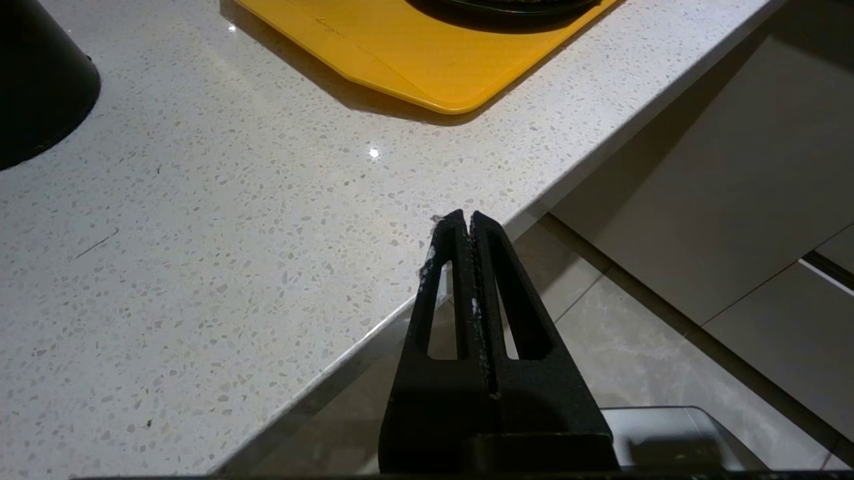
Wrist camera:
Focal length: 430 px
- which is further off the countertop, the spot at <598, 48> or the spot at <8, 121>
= spot at <8, 121>
